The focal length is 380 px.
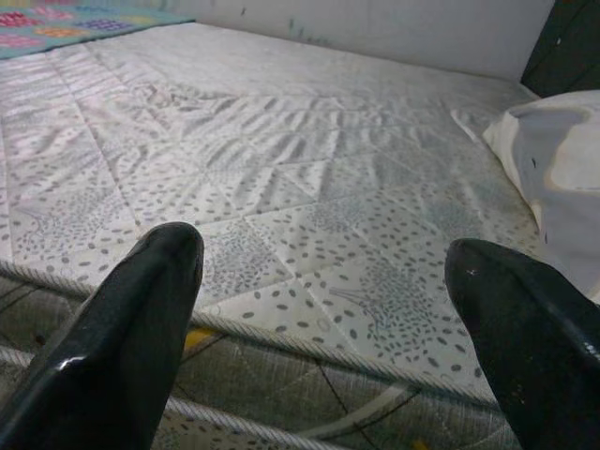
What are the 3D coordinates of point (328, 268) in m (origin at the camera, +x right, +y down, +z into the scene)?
(0.023, 0.041, 0.358)

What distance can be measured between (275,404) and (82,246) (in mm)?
212

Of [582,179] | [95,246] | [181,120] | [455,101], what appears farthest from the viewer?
[455,101]

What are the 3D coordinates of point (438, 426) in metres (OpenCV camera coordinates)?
(0.095, 0.141, 0.270)

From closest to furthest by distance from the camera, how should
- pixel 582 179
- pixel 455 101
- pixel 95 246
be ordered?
1. pixel 95 246
2. pixel 582 179
3. pixel 455 101

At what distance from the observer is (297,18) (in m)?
1.414

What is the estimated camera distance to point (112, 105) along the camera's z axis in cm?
62.5

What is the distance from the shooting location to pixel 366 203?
474 mm

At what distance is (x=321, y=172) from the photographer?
530 millimetres

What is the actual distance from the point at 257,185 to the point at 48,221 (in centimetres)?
21.9

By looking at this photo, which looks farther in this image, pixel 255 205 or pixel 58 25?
pixel 58 25

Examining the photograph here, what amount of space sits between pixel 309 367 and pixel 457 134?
65.9 cm

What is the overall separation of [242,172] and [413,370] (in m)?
0.318

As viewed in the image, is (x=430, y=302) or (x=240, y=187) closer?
(x=430, y=302)

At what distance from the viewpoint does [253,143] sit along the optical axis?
1.889 feet

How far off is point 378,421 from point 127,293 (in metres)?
0.258

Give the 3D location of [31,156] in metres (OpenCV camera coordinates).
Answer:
(-0.322, -0.082, 0.452)

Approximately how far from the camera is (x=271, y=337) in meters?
0.282

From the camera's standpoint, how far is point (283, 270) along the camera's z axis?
0.345m

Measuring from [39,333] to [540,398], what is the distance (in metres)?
0.337

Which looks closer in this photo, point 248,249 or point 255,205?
point 248,249

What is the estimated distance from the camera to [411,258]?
39.3 cm

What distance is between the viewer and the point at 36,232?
1.112ft
